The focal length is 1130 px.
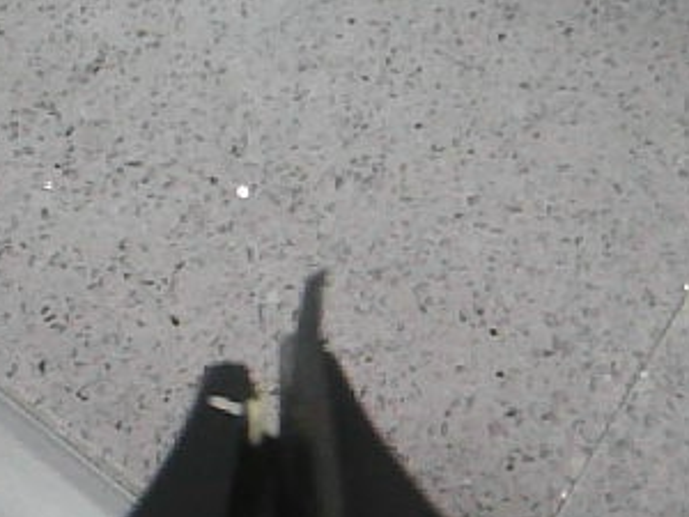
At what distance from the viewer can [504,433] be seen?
0.288 meters

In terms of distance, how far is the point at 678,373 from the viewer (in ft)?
0.969

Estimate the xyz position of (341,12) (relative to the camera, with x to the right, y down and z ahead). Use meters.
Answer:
(-0.001, -0.071, 0.323)

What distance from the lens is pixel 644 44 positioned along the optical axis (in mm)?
325

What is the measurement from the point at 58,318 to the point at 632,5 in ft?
0.603

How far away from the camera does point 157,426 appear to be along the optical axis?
0.926 ft

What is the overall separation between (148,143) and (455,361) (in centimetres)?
10.0

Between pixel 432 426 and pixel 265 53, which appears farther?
pixel 265 53

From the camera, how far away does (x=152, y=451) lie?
280 mm

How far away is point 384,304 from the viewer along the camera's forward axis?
296 millimetres

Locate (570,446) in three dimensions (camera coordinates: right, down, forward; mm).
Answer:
(54, 45, 288)

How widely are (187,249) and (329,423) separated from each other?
0.203 metres

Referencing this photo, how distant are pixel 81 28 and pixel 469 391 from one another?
147 millimetres

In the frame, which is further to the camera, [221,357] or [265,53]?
[265,53]

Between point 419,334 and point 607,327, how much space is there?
48 millimetres

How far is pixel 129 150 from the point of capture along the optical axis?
305 millimetres

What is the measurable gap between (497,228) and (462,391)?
0.045 m

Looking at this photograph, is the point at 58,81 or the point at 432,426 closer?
the point at 432,426

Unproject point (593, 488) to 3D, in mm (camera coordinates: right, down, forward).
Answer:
(59, 54, 285)

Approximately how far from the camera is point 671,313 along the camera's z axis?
30.0 cm

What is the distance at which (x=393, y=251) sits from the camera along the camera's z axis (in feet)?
0.987
